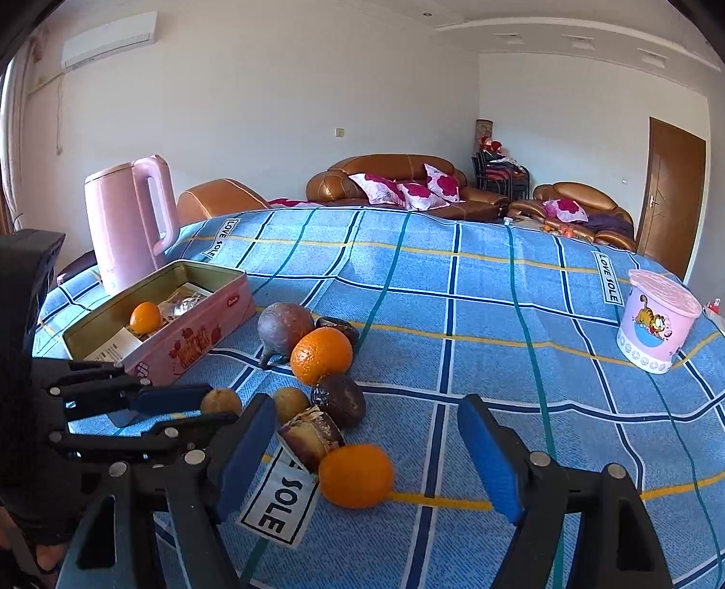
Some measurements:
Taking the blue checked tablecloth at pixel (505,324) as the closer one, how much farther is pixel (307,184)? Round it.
Looks like 225 centimetres.
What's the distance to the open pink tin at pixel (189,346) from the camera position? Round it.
I'd estimate 22 centimetres.
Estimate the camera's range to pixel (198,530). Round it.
The depth is 4 centimetres.
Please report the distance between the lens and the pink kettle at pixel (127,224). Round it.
The camera is 35 centimetres from the pink kettle at pixel (127,224).
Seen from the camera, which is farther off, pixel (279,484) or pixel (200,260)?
Pixel (200,260) sits farther back.
